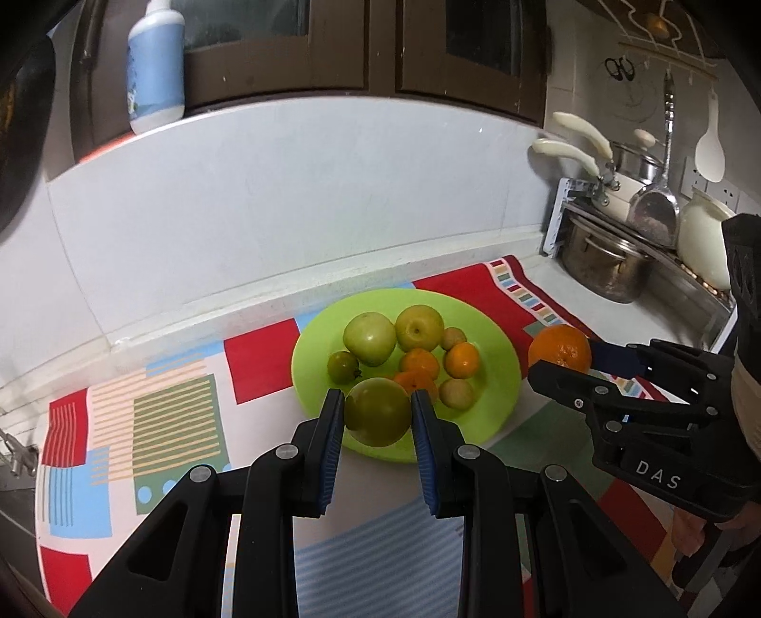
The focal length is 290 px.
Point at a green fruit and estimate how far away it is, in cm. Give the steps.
Pixel: (377, 411)
Endpoints: (377, 377), (377, 447)
Size in pixels = 447 - 377 = 70 px
Real size ~ 2.8 cm
Depth = focal length * real size / size in pixels = 290 * 2.8 / 70 = 11.6 cm
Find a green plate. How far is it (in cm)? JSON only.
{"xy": [500, 366], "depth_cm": 26.6}
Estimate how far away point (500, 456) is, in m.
0.208
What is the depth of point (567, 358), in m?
0.133
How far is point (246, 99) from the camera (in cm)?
22.3
